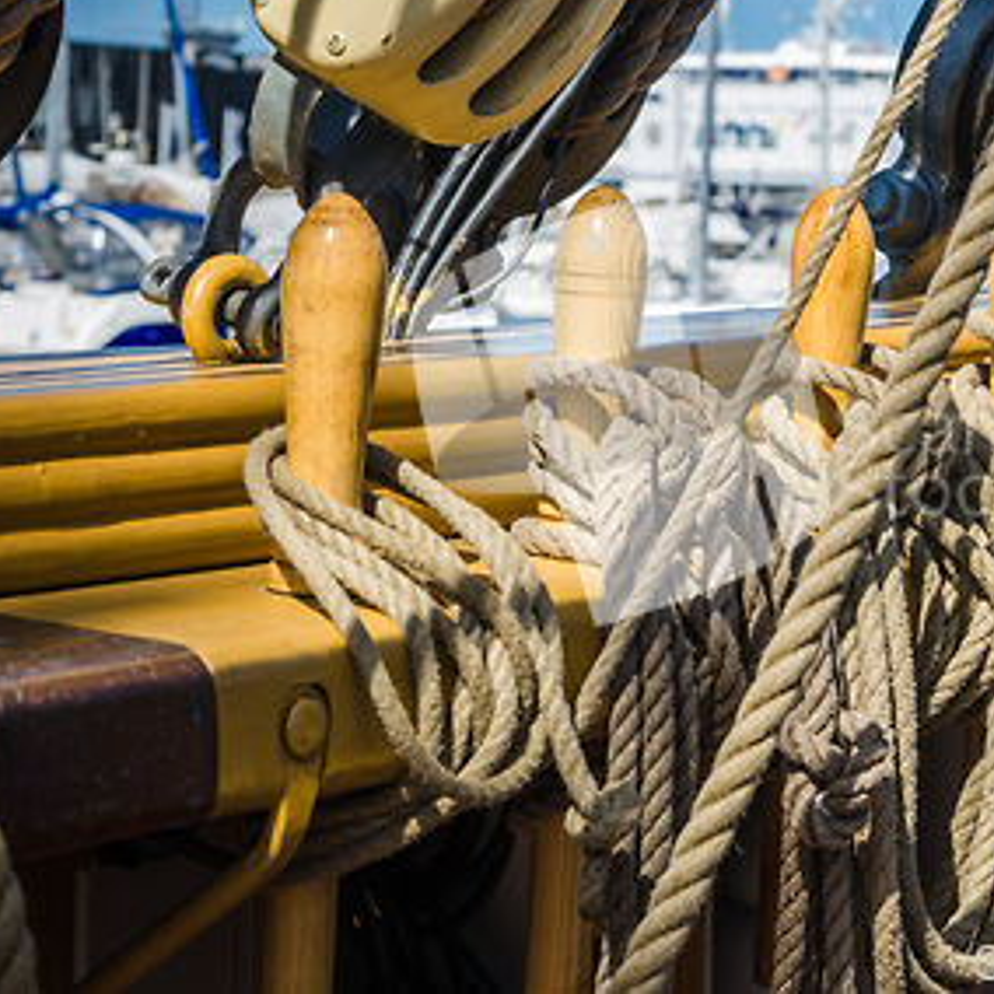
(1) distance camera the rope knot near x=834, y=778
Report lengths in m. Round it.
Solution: About 1.12 m
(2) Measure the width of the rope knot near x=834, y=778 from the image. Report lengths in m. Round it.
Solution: About 0.07 m
